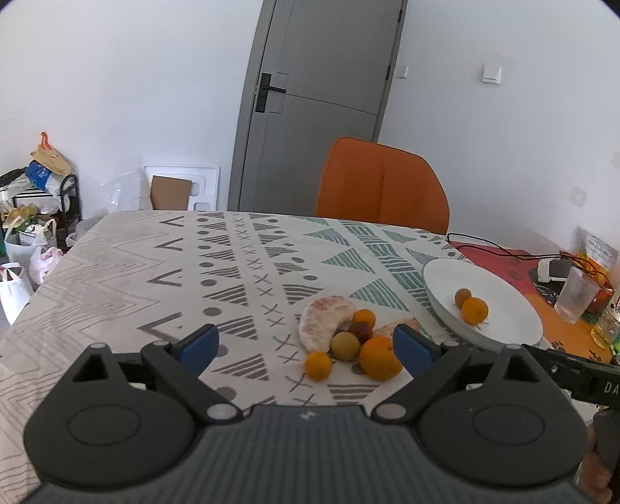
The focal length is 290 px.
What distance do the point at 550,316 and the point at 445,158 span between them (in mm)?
982

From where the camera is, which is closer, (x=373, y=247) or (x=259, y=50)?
(x=373, y=247)

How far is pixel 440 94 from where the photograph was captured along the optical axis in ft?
3.82

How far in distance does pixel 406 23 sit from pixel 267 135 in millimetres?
1208

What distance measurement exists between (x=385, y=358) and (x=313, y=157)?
1.63 m

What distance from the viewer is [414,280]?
1.390ft

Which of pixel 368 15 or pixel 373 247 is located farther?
pixel 368 15

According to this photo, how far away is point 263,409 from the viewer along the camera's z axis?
60 millimetres

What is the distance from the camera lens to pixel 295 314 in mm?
308

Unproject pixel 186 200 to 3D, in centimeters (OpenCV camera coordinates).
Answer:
(-70.2, -34.3, 155.9)

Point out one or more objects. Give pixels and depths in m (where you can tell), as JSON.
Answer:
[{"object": "big orange", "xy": [380, 358], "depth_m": 0.234}, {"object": "plastic cup", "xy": [576, 295]}, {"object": "pomelo wedge", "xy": [324, 324], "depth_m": 0.279}, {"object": "tablecloth", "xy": [155, 271], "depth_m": 0.314}, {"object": "cable", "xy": [499, 253]}, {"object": "yellow-green fruit", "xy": [345, 346], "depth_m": 0.254}]

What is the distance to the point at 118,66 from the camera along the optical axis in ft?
3.52

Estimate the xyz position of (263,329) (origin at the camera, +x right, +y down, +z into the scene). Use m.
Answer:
(-0.043, 0.069, 0.275)

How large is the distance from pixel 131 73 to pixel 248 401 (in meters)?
1.74

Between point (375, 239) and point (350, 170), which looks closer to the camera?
point (375, 239)

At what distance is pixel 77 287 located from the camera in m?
0.25

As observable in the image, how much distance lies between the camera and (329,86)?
149.4 centimetres

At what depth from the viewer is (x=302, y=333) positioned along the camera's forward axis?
0.868ft
